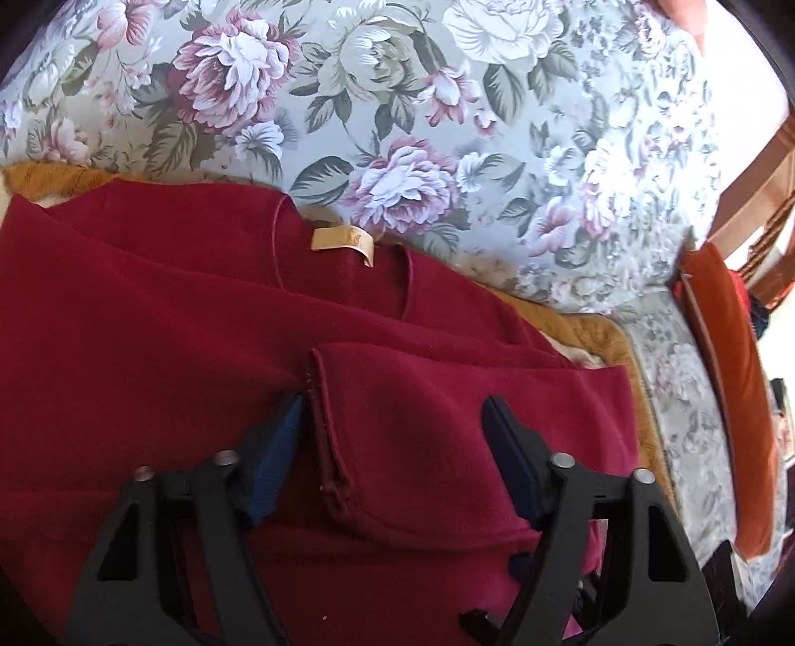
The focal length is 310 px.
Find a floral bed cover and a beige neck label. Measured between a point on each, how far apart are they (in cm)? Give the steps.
Floral bed cover: pixel (447, 100), depth ≈ 17.1 cm
Beige neck label: pixel (343, 242), depth ≈ 18.7 cm
Gap across the image ≈ 12.7 cm
Depth gap = 18.7 - 17.1 = 1.6 cm
Straight-line distance = √(gap across the image² + depth gap²) = √(12.7² + 1.6²) = 12.8 cm
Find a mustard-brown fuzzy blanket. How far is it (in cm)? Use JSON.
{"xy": [611, 338], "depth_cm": 34.7}
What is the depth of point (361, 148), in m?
0.18
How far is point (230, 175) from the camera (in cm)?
16.5
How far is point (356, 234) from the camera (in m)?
0.19
